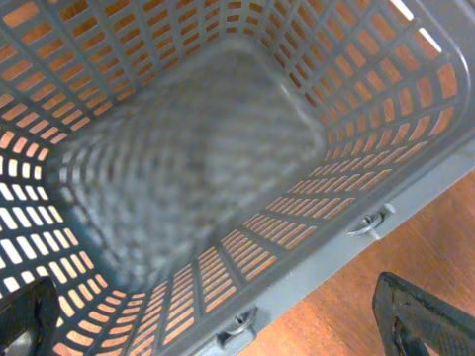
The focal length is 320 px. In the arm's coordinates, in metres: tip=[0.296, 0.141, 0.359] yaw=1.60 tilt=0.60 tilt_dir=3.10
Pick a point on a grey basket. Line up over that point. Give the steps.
Grey basket: at (403, 82)
Spot straight below the gripper: (204, 239)
Gap right in the picture ≈ 0.181 m
Gap up in the picture ≈ 0.152 m
Picture right, in the arm's axes = (cos(yaw), sin(yaw)) = (cos(1.60), sin(1.60)) = (-0.029, 1.000)
Picture up, in the arm's axes = (-sin(yaw), cos(yaw)) = (-1.000, -0.029)
Move = gap right × picture right + gap up × picture up = 0.181 × (-0.029, 1.000) + 0.152 × (-1.000, -0.029) = (-0.157, 0.177) m
New position = tip + move = (0.296, 0.141) + (-0.157, 0.177) = (0.139, 0.318) m
Length of the move = √((-0.157)² + 0.177²) = 0.237 m
Lined up before the move (within 0.02 m)? 0.237 ≥ 0.02, so no
